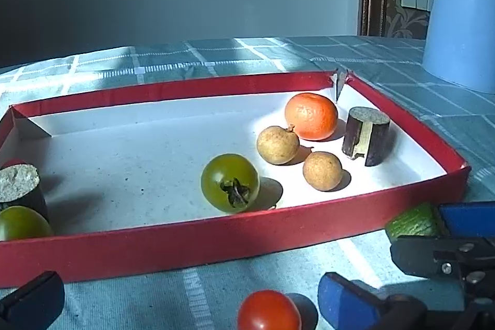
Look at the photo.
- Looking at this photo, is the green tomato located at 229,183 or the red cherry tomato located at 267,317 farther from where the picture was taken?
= green tomato
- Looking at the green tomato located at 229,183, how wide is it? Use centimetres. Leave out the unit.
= 3.4
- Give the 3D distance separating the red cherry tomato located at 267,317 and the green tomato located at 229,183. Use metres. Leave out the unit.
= 0.086
